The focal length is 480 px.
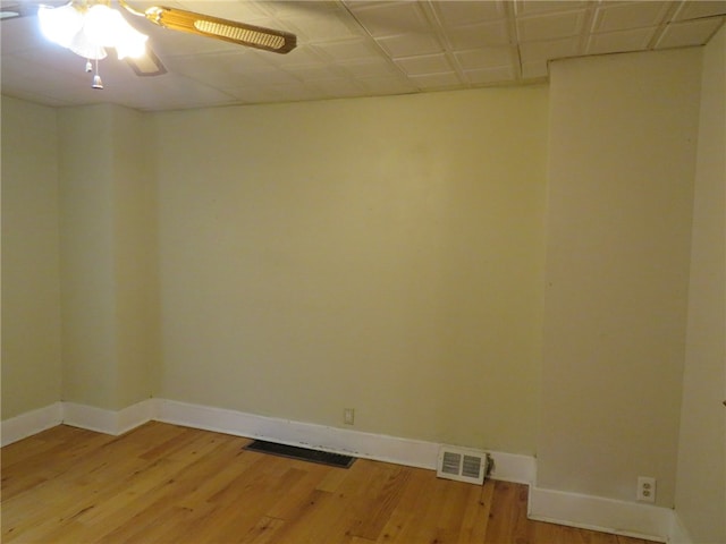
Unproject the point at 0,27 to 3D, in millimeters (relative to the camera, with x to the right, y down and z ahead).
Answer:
(-1552, -1047, 2035)

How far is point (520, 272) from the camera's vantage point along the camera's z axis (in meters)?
2.82

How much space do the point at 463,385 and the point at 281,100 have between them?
2.22m

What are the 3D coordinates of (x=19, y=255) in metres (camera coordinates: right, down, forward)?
(-2.40, -0.12, 3.33)

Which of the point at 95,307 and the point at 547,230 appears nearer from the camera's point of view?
the point at 547,230

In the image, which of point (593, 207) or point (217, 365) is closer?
point (593, 207)

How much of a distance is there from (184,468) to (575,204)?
280 cm

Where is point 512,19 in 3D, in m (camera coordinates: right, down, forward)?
(0.60, -1.02, 1.92)

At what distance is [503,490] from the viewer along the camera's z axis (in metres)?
2.80

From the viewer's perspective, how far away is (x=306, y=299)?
3289 mm

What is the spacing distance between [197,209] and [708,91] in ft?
10.3

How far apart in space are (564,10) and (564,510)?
7.76 feet

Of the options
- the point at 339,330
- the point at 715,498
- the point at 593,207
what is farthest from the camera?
the point at 339,330

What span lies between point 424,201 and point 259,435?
2054 mm

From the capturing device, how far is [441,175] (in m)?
2.94

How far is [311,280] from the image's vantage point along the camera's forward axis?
3.27 m

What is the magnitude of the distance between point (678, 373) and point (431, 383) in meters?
1.34

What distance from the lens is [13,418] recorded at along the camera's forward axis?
10.9ft

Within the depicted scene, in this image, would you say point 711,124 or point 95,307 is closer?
point 711,124

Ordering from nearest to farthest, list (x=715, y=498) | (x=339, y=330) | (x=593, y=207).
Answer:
(x=715, y=498), (x=593, y=207), (x=339, y=330)

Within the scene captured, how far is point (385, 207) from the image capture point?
121 inches

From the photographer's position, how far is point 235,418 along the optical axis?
11.6ft

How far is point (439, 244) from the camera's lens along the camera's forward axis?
2969mm
